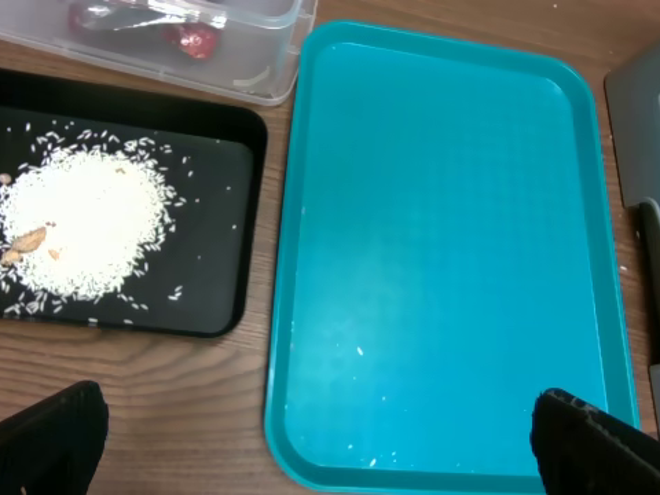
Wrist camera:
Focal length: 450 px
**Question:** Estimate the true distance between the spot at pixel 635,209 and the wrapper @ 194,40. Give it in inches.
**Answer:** About 17.4 inches

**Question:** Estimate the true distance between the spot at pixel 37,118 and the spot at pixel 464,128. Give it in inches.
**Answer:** About 14.9 inches

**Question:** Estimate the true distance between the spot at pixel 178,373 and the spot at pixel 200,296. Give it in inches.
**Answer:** About 2.3 inches

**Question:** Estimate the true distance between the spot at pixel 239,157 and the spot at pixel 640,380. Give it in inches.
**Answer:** About 15.8 inches

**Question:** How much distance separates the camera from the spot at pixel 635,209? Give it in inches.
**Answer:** About 17.4 inches

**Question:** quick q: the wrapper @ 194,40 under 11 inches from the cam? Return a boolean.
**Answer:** False

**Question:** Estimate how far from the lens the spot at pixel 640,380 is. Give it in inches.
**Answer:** About 15.5 inches

